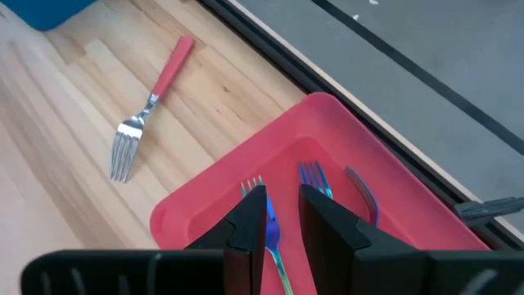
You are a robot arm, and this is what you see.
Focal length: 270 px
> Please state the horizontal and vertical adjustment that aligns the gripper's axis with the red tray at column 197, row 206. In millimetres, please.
Go 73 millimetres left and 89 millimetres down.
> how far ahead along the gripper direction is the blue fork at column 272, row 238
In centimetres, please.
10.7 centimetres ahead.
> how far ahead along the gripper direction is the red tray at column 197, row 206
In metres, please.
0.129 metres.
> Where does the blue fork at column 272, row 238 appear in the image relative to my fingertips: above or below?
The blue fork at column 272, row 238 appears below the fingertips in the image.
